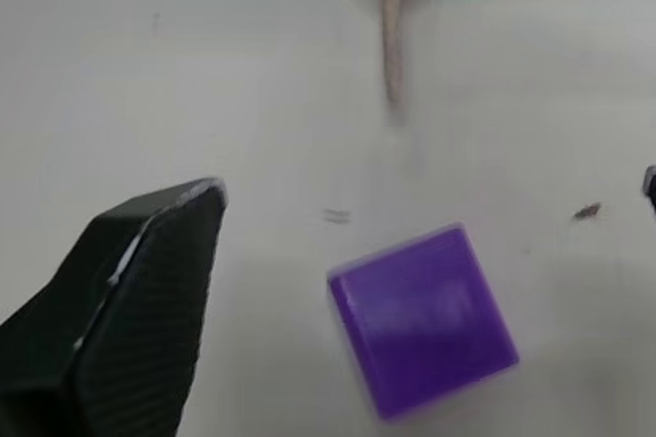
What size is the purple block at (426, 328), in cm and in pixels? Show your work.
True span ≈ 2.6 cm
Edge pixels: (395, 248), (451, 392)
Span in pixels = √((451 − 395)² + (392 − 248)²) = 155 px
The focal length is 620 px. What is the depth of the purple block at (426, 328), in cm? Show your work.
Distance = focal length × true span ÷ span in pixels = 620 × 2.6 ÷ 155 = 10.4 cm
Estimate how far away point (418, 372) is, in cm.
10.2
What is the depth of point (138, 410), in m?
0.066
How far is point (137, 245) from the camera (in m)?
0.070
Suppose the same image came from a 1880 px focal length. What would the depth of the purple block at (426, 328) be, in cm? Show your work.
Distance = focal length × true span ÷ span in pixels = 1880 × 2.6 ÷ 155 = 31.5 cm
